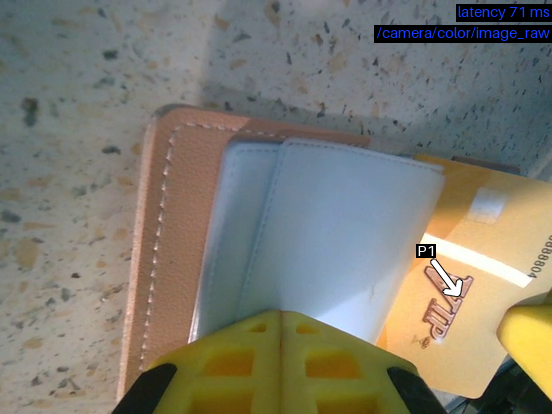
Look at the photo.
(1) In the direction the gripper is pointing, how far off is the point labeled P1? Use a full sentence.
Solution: The approach-axis offset between the TCP and the point labeled P1 is 2.0 centimetres.
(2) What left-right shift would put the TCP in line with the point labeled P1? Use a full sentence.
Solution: Seen from the wrist camera, the point labeled P1 is offset from the fingertips by 5.9 centimetres right.
